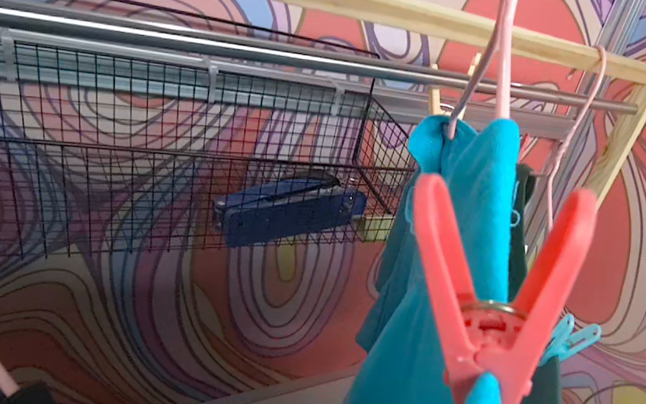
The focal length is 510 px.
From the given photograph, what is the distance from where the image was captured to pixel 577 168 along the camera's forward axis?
32.81 inches

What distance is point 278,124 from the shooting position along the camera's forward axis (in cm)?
65.3

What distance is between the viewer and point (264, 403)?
0.804 metres

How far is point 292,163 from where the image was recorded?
2.220 ft

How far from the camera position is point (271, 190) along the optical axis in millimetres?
519

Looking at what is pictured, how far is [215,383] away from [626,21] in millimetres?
813

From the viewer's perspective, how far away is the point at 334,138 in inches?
26.70

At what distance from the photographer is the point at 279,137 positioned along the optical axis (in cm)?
66.2

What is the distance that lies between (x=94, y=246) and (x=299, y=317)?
0.289m

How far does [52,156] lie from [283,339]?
38.1 cm

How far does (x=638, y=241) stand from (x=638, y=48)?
0.916 feet

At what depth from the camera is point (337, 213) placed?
0.541 meters

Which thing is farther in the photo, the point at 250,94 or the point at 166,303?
the point at 166,303

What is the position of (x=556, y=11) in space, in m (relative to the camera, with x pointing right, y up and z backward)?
(0.338, 0.259, -0.729)

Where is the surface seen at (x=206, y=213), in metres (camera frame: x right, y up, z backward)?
(-0.130, -0.019, -0.686)
